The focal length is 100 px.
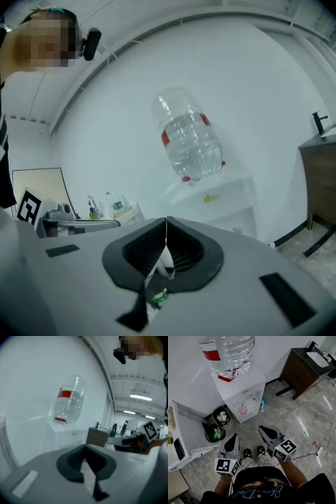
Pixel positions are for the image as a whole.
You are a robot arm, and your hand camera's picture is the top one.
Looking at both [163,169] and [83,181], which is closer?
[163,169]

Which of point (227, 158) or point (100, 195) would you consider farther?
point (100, 195)

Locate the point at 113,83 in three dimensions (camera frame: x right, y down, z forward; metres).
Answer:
(-0.675, -1.046, 0.907)

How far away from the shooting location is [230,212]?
0.286 metres

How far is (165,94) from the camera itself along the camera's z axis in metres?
0.396

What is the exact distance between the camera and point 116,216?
611 millimetres

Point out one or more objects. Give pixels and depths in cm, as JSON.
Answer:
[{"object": "bottle", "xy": [191, 138], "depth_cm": 35.8}]

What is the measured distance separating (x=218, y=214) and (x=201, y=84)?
868 mm

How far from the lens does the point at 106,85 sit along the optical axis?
94.7 centimetres

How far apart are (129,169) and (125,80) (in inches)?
39.50

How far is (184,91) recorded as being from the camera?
1.295 ft

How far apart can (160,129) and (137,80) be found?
0.847 meters

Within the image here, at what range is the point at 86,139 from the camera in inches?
41.36

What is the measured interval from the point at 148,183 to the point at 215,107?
2.474ft

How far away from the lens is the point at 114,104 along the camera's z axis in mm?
887

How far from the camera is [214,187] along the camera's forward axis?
0.998ft

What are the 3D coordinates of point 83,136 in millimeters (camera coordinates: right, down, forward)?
(-1156, -437, 1079)

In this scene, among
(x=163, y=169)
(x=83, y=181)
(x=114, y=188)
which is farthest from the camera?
(x=83, y=181)
